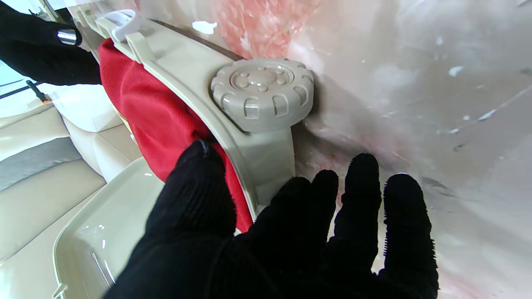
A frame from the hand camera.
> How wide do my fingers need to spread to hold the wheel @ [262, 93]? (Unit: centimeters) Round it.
I'd estimate 5 cm.
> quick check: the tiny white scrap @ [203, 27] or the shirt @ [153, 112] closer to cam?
The shirt is in front.
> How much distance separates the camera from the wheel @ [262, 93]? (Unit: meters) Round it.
Maybe 0.11 m.
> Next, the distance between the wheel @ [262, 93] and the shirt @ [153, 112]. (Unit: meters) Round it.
That's roughly 0.09 m.
